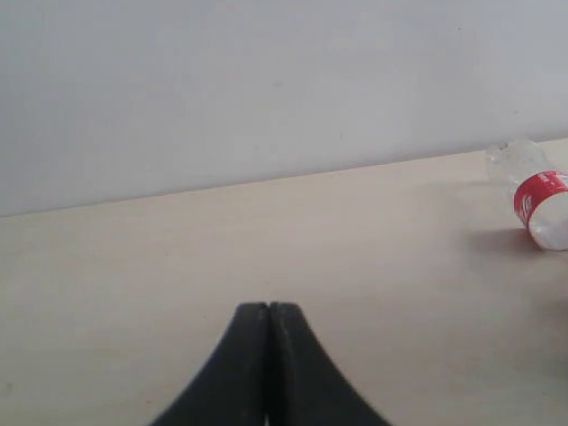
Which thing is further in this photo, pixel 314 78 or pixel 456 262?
pixel 314 78

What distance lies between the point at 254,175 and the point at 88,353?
34.5 centimetres

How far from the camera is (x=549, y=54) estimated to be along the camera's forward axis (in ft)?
2.325

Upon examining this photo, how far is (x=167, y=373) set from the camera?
1.331 ft

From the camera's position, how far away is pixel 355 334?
43.3 centimetres

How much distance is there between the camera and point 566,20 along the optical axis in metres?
0.688

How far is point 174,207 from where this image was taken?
25.78 inches

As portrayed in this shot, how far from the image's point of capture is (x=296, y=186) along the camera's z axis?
0.685 meters

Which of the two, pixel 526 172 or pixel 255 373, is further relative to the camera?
pixel 526 172

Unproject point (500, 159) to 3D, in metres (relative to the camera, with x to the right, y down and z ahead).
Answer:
(0.265, -0.067, 0.676)

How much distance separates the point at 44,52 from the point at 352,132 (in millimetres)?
380

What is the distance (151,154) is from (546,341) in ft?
1.548

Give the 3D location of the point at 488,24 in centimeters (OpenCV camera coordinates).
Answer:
(24.9, -23.1, 67.1)

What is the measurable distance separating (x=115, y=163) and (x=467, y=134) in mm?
468

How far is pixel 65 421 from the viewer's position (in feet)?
1.227

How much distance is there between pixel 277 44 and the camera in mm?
632

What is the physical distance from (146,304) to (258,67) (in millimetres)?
314

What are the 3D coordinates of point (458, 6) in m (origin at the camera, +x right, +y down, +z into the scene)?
(0.208, -0.247, 0.651)

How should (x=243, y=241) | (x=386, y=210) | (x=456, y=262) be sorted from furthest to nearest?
(x=386, y=210) > (x=243, y=241) > (x=456, y=262)

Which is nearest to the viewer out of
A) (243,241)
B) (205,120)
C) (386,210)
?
(243,241)

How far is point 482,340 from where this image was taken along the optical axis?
1.376 feet

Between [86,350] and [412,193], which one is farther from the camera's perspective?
[412,193]

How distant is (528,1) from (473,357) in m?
0.473
